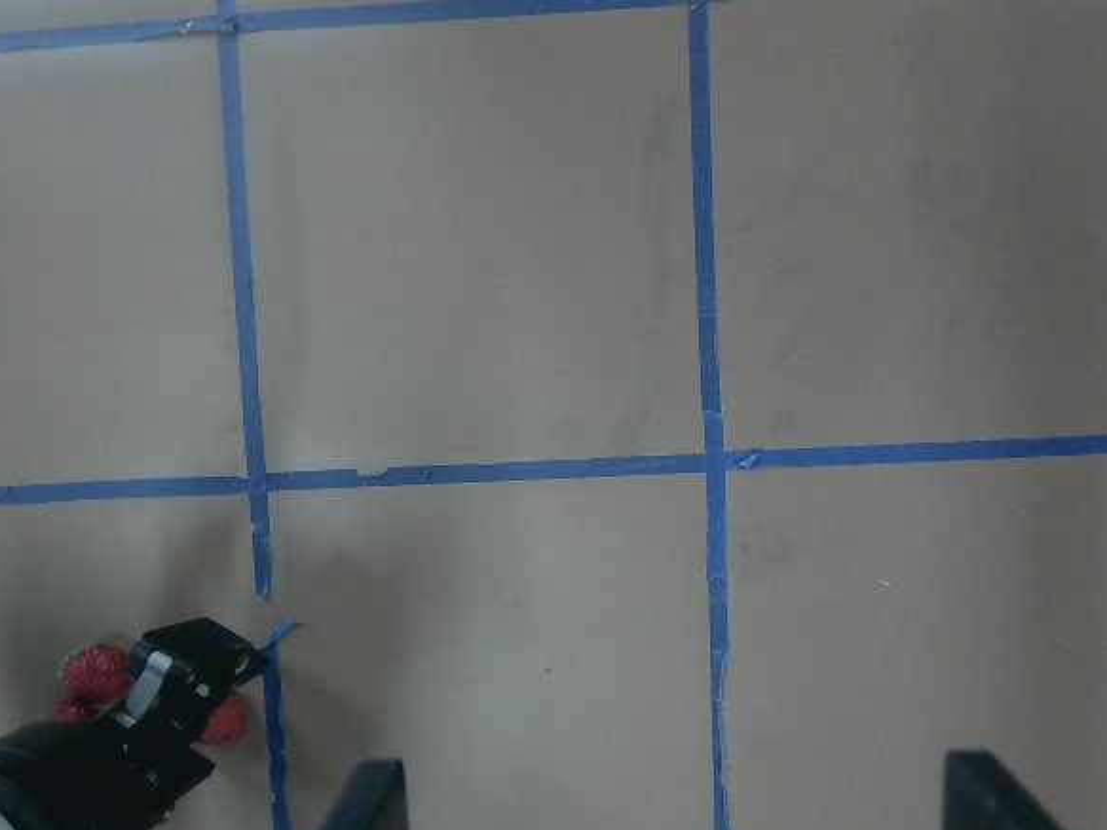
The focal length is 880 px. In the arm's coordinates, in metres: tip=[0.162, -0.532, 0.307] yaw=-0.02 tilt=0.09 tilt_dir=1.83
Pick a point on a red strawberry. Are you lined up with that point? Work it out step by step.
Red strawberry: at (95, 679)
Spot straight below the gripper: (647, 556)
Gap right in the image ≈ -0.285 m
Gap up in the image ≈ -0.055 m
Image right, in the arm's axes = (cos(yaw), sin(yaw)) = (cos(-0.02), sin(-0.02)) = (1.000, -0.020)
Image up, in the arm's axes = (-sin(yaw), cos(yaw)) = (0.020, 1.000)
Move = gap right × image right + gap up × image up = -0.285 × (1.000, -0.020) + (-0.055) × (0.020, 1.000) = (-0.286, -0.049) m
Goal = tip + move = (0.162, -0.532) + (-0.286, -0.049) = (-0.124, -0.581) m
Length of the move = √((-0.286)² + (-0.049)²) = 0.290 m
Lined up (within 0.02 m)? 0.290 ≥ 0.02, so no
